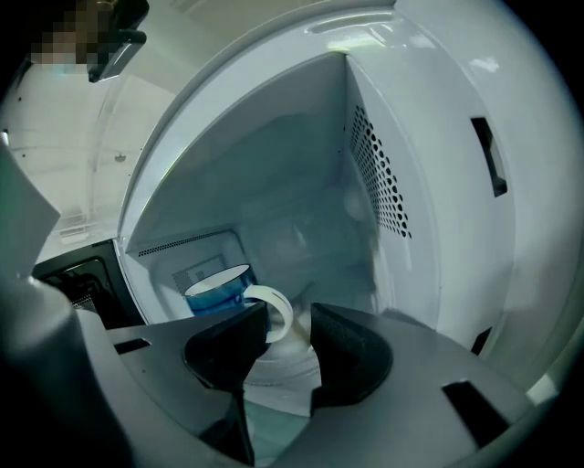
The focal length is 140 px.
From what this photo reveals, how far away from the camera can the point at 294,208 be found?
291 millimetres

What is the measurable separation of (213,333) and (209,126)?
11.2 centimetres

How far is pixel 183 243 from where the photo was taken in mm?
233

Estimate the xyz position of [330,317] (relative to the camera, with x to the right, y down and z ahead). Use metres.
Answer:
(0.023, 0.046, 0.068)

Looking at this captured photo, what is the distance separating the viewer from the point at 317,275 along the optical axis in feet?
0.917

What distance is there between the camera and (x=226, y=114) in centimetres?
6.0

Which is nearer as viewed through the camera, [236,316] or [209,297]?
[236,316]

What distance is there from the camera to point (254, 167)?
133 millimetres

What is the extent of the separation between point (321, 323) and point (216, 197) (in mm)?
172

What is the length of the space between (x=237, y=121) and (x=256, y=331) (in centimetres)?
14.1

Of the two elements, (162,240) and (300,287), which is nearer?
(162,240)

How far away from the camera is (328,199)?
0.268m

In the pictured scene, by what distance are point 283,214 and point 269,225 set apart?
43mm

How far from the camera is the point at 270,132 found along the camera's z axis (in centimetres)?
9.2

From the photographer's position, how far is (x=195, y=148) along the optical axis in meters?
0.074

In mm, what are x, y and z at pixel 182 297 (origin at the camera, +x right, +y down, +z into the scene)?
(-196, 115, 202)

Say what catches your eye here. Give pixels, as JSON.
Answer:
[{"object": "white handle", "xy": [277, 313]}]
